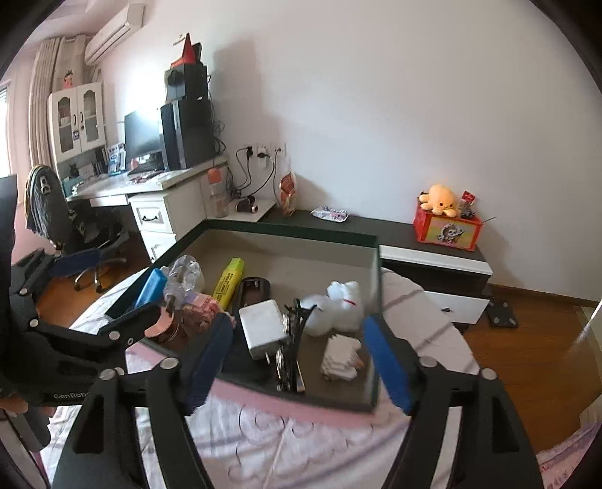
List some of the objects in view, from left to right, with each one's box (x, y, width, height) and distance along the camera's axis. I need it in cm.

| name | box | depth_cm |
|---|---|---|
| computer monitor | [124, 109, 38, 56] | 115.1 |
| black computer tower | [161, 99, 56, 71] | 95.7 |
| clear plastic bottle | [164, 255, 40, 59] | 22.7 |
| clear plastic bottle | [208, 168, 21, 50] | 111.4 |
| yellow highlighter | [212, 258, 32, 52] | 27.5 |
| white power adapter | [239, 299, 51, 61] | 20.5 |
| white power adapter | [256, 146, 14, 23] | 115.3 |
| white folded tissue | [301, 281, 63, 55] | 21.3 |
| white folded tissue | [321, 334, 43, 47] | 18.3 |
| white plush toy | [327, 281, 36, 51] | 21.8 |
| red cardboard box | [413, 202, 70, 49] | 89.3 |
| orange octopus plush | [419, 184, 38, 33] | 86.3 |

